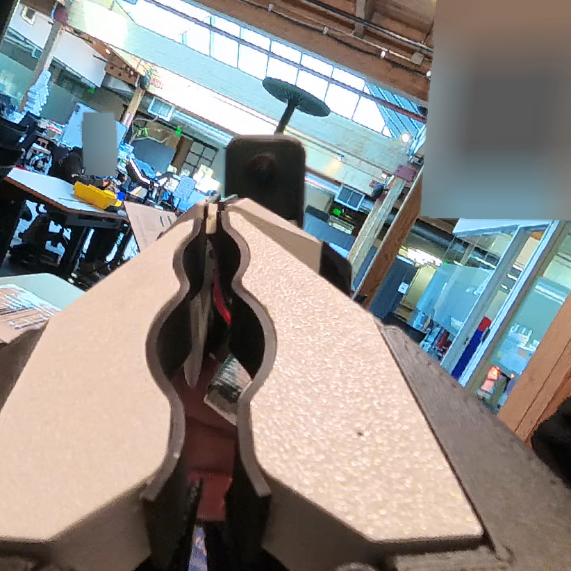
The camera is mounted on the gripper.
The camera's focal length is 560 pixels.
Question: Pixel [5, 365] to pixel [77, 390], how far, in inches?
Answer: Somewhere around 0.5 in.

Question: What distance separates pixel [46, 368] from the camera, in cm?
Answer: About 8.3 cm.

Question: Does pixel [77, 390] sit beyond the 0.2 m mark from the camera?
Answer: No.

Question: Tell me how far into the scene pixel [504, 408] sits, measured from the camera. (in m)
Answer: Looks like 1.063 m.

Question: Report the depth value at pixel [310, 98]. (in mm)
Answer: About 2977 mm from the camera.

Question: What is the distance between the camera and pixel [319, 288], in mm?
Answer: Maybe 107 mm.

